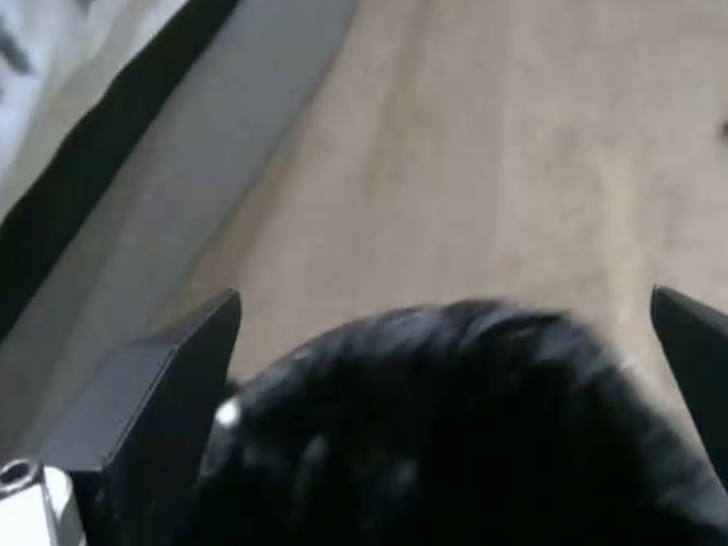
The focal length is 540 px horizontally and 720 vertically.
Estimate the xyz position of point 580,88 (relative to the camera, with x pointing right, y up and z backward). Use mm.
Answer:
(353, 226, -873)

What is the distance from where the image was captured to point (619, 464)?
8.38 inches

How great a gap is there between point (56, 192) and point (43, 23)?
0.391 feet

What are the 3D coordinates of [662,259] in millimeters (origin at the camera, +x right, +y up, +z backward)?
(362, 13, -636)

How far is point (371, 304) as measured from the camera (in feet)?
2.164

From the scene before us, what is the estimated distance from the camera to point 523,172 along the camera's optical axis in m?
0.768

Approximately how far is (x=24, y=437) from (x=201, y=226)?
28.1 centimetres

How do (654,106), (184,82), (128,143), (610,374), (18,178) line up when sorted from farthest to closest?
(654,106) > (184,82) > (128,143) > (18,178) > (610,374)

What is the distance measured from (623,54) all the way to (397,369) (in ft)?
2.776

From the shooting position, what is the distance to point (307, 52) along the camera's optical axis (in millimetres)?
934

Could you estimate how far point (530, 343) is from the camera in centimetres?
24.2

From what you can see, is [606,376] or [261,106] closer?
[606,376]

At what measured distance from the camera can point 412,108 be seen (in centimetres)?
90.2

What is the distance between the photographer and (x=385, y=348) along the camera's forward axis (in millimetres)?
261

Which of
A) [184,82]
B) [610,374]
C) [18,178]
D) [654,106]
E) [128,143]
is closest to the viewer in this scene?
[610,374]

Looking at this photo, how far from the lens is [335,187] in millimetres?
805

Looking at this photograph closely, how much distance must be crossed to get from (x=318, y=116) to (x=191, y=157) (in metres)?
0.281

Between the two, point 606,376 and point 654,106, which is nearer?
point 606,376

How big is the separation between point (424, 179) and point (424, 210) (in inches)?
2.14

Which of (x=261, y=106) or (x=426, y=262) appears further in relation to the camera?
(x=261, y=106)

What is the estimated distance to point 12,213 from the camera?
0.421 meters

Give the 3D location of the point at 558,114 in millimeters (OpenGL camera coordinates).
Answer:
(305, 187, -840)

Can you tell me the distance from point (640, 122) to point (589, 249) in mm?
244
